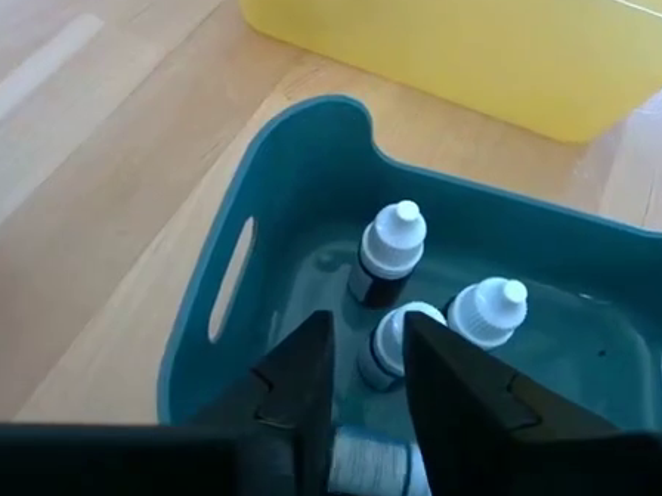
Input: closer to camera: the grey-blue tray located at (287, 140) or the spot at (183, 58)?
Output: The grey-blue tray located at (287, 140)
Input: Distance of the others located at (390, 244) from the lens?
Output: 131 millimetres
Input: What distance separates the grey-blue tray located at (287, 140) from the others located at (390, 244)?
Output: 39 millimetres
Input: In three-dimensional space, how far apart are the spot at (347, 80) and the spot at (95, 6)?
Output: 118 millimetres
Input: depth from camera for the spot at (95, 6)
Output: 209 millimetres
